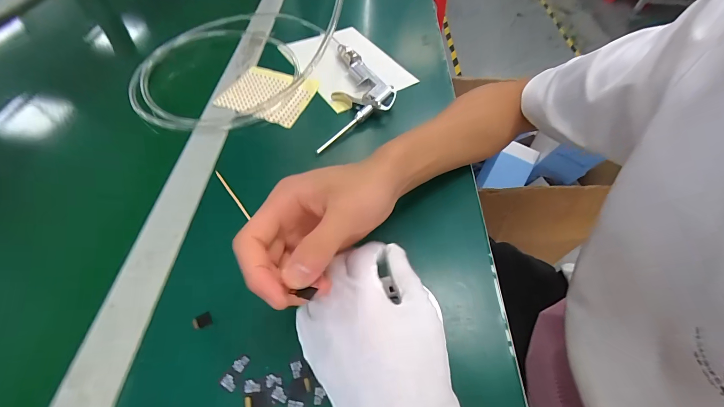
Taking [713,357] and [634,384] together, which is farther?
[634,384]

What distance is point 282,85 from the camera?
438 millimetres

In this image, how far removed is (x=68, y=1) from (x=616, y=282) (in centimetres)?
100.6

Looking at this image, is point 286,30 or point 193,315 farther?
point 286,30

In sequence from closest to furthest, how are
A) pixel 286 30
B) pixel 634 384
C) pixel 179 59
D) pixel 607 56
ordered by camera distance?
1. pixel 634 384
2. pixel 607 56
3. pixel 179 59
4. pixel 286 30

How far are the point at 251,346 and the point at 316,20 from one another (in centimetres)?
72.1

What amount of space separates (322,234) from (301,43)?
0.444 m

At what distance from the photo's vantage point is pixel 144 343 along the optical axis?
239 mm

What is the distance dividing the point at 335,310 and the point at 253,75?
1.261ft

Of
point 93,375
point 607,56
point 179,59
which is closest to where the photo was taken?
point 93,375

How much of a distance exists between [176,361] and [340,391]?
0.132m

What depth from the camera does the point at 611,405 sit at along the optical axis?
273mm

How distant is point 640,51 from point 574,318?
10.37 inches

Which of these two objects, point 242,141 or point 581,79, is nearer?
point 581,79

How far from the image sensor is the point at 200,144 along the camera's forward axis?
35.9 cm

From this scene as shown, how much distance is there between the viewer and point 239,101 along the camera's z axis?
1.357 feet

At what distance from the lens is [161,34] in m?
1.383

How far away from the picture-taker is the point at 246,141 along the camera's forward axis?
37.5 centimetres

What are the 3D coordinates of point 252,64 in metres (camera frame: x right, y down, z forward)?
(-0.169, -0.215, 0.472)

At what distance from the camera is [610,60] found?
0.936 feet

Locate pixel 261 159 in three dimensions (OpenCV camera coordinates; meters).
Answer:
(-0.123, -0.053, 0.371)

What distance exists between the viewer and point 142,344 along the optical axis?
0.238 metres

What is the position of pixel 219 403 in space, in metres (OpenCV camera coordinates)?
(-0.102, 0.143, 0.217)
